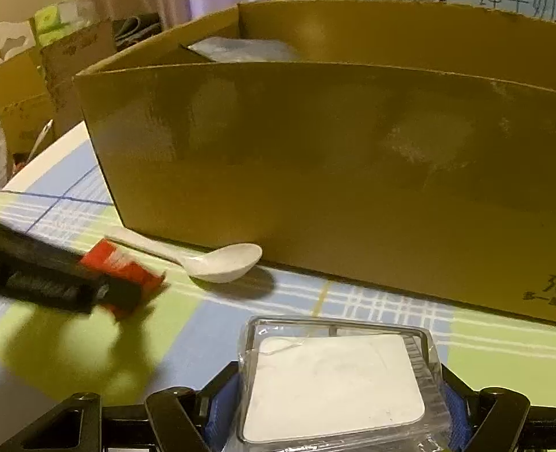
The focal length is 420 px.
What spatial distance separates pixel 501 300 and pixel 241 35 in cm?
34.2

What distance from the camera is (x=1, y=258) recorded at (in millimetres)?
134

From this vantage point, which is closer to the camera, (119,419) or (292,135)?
(119,419)

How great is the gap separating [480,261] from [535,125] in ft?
0.259

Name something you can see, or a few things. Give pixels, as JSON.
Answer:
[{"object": "clear-wrapped white pack", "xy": [331, 396]}]

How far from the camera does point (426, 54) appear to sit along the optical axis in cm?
34.1

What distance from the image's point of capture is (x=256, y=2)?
38.3 cm

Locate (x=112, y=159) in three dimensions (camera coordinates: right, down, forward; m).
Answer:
(-0.114, -0.047, 0.279)

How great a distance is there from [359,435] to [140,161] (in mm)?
221

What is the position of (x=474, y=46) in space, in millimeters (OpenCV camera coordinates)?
(160, -156, 315)

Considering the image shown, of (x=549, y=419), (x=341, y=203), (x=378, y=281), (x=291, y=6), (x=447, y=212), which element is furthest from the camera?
(x=291, y=6)

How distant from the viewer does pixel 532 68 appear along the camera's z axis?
0.299 metres

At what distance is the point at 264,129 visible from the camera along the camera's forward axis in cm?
20.9

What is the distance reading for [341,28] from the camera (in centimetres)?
36.3

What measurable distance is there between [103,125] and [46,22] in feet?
4.435

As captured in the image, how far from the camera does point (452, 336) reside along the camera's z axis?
0.208 m

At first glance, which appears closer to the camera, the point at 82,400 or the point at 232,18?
the point at 82,400

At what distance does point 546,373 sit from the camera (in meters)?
0.178
